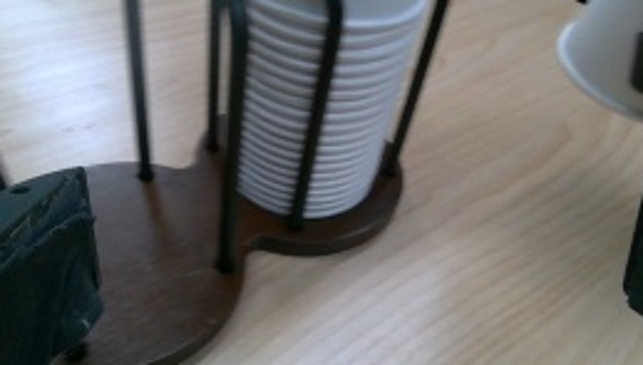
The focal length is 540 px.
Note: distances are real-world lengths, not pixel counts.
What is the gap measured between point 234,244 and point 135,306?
0.044 meters

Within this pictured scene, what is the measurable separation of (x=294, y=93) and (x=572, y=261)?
0.552 feet

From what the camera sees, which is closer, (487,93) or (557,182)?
(557,182)

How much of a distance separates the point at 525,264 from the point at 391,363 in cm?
9.2

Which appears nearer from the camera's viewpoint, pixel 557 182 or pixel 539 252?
pixel 539 252

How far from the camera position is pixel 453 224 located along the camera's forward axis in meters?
0.276

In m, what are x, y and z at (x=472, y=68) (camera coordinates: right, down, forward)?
(0.111, -0.084, 0.397)

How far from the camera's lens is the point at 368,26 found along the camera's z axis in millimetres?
184

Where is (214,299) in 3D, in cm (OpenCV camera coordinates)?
(-4.2, 4.6, 21.1)

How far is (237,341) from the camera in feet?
0.694

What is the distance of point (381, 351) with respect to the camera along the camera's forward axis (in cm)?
21.7

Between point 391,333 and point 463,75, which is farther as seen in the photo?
point 463,75

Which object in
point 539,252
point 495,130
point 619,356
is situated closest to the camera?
point 619,356

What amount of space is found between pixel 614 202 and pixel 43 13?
15.20 inches

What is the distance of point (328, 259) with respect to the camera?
24.8 cm

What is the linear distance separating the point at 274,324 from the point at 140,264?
2.34 inches

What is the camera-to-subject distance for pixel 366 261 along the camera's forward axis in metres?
0.250

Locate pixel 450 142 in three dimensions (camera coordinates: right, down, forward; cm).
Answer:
(7.7, -2.4, 32.7)

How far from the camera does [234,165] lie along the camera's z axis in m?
0.185

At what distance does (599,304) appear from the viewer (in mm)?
253

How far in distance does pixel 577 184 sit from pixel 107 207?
0.255 metres

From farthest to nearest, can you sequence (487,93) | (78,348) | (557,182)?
(487,93) → (557,182) → (78,348)

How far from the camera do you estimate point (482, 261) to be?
261 mm
